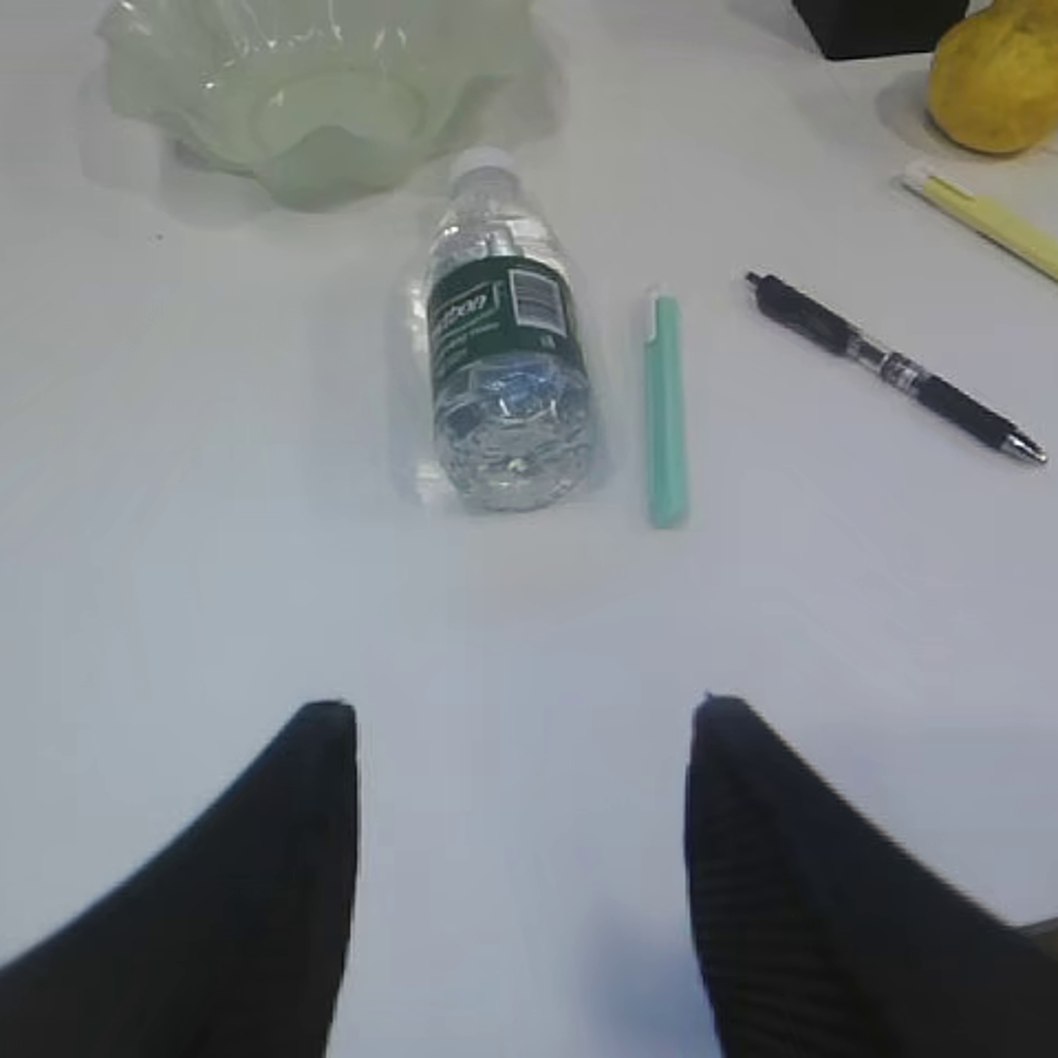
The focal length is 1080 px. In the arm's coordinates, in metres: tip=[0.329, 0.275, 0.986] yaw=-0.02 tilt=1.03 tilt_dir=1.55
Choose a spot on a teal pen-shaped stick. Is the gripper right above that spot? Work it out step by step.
Teal pen-shaped stick: pixel (668, 494)
Where the gripper would land: below the picture
Gap right in the picture ≈ 0.059 m
Gap up in the picture ≈ 0.203 m
Picture right, in the arm's axes = (cos(yaw), sin(yaw)) = (cos(-0.02), sin(-0.02)) = (1.000, -0.020)
Picture up, in the arm's axes = (-sin(yaw), cos(yaw)) = (0.020, 1.000)
Move = gap right · picture right + gap up · picture up = 0.059 · (1.000, -0.020) + 0.203 · (0.020, 1.000) = (0.063, 0.202) m
New position = tip + move = (0.329, 0.275) + (0.063, 0.202) = (0.392, 0.477) m
Distance to move = √(0.063² + 0.202²) = 0.212 m
Lined up (within 0.02 m)? 0.212 ≥ 0.02, so no
